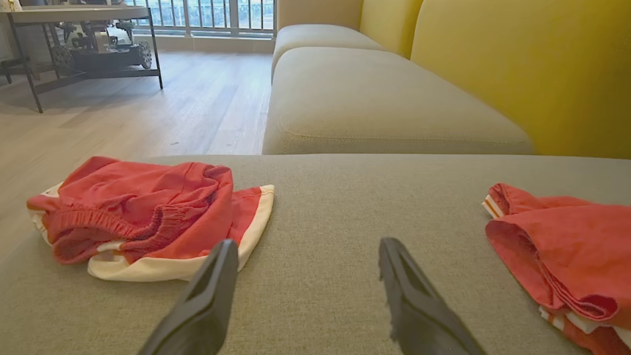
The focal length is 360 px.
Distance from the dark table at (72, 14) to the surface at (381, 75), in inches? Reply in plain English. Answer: The actual distance between the surface at (381, 75) and the dark table at (72, 14) is close to 65.3 in.
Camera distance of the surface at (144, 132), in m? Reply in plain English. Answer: The surface at (144, 132) appears at a camera distance of 1.642 m.
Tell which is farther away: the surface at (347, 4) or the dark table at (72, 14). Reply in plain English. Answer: Ranking the surface at (347, 4) and the dark table at (72, 14) by depth, the farther comes out as the surface at (347, 4).
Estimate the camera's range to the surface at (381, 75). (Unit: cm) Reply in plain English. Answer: The camera sees the surface at (381, 75) at a depth of 112.7 cm.
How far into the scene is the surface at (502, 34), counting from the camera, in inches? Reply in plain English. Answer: In camera coordinates, the surface at (502, 34) has a depth of 39.1 in.
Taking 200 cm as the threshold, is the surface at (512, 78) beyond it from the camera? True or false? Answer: False.
